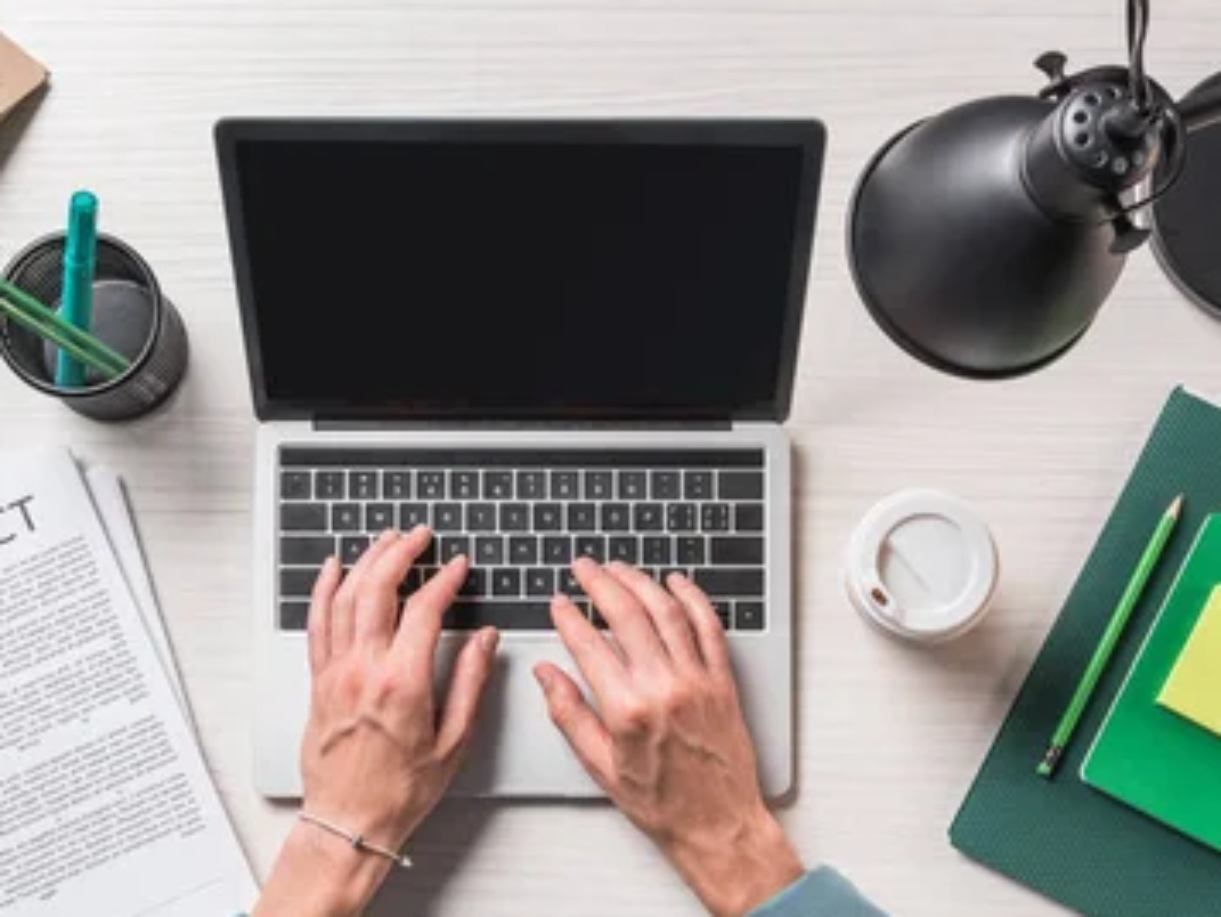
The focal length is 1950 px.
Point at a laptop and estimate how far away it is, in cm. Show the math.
Pixel: (524, 388)
Edges: (477, 121), (593, 792)
Span in pixels = √((593 − 477)² + (792 − 121)²) = 681 px
True span ≈ 36.4 cm
Distance from the camera = focal length × true span / span in pixels = 1950 × 36.4 / 681 = 104.2 cm
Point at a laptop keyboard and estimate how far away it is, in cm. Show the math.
Pixel: (531, 525)
Edges: (278, 518), (767, 528)
Span in pixels = √((767 − 278)² + (528 − 518)²) = 489 px
True span ≈ 27.0 cm
Distance from the camera = focal length × true span / span in pixels = 1950 × 27.0 / 489 = 107.7 cm
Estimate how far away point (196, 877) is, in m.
1.069
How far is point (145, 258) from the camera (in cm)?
111.0
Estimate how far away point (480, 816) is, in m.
1.077
